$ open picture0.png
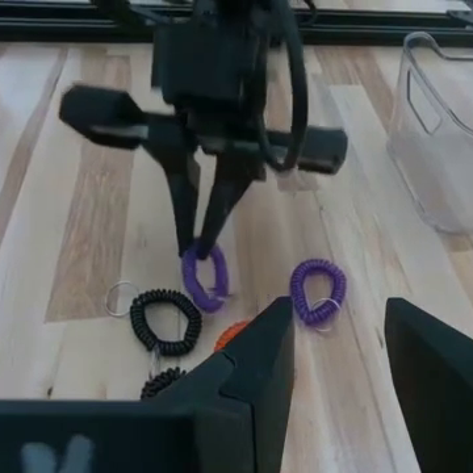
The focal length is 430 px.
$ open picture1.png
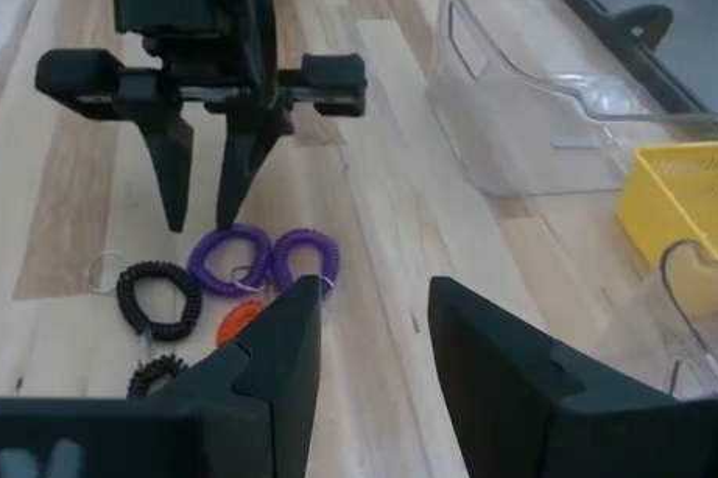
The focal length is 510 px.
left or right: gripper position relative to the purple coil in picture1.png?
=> right
